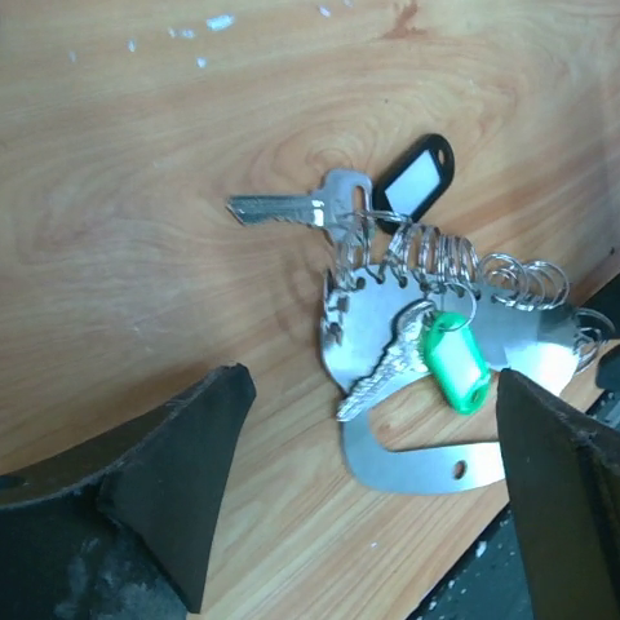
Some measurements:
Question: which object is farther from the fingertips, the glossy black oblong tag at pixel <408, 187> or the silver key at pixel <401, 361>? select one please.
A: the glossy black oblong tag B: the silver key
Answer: A

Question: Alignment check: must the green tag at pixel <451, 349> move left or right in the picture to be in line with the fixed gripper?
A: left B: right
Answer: A

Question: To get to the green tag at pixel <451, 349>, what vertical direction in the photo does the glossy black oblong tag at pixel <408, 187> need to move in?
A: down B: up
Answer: A

